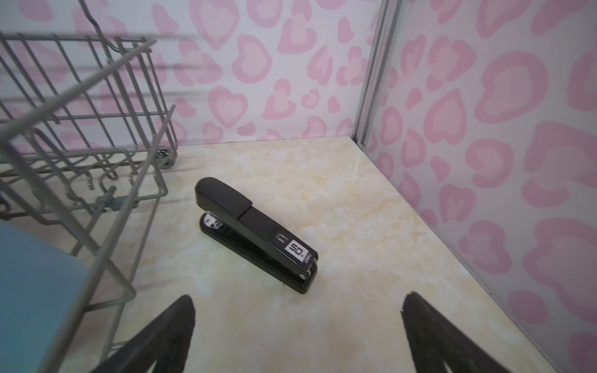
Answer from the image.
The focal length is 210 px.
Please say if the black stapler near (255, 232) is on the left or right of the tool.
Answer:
Left, judging by the image.
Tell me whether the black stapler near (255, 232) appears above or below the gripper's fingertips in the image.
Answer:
The black stapler near (255, 232) appears above the gripper's fingertips in the image.
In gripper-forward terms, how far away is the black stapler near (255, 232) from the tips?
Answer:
10cm from the fingertips.
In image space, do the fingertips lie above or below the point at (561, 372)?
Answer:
The fingertips appear above the point at (561, 372) in the photo.
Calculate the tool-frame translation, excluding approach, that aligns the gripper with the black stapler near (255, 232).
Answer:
Go 4cm left and 4cm down.
